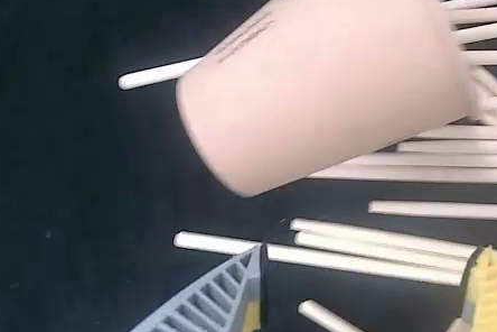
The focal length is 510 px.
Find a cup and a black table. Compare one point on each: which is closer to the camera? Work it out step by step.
Cup: pixel (321, 67), depth ≈ 15.8 cm
Black table: pixel (75, 202), depth ≈ 22.5 cm
Compare the depths: 15.8 < 22.5
Closer: cup
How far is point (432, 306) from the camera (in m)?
0.22
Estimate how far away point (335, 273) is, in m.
0.22
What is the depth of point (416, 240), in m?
0.22
